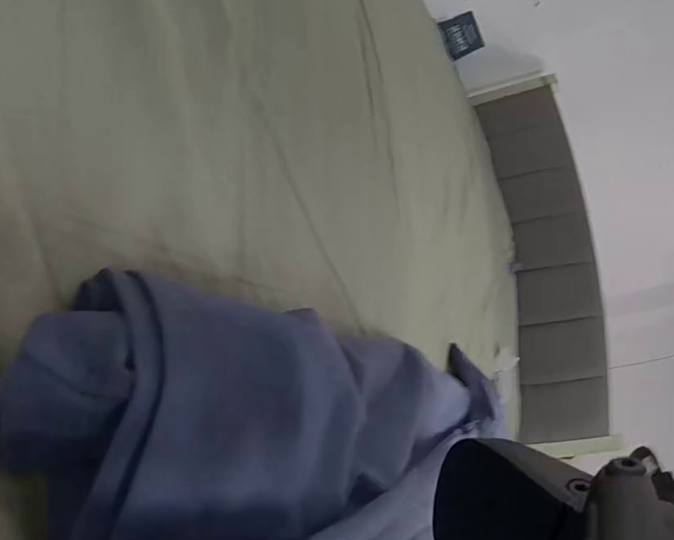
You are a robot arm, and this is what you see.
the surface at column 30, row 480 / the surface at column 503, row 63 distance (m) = 1.740
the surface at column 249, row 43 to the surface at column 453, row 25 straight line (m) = 1.322
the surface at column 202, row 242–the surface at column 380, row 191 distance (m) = 0.260
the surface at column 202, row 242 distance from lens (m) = 0.200
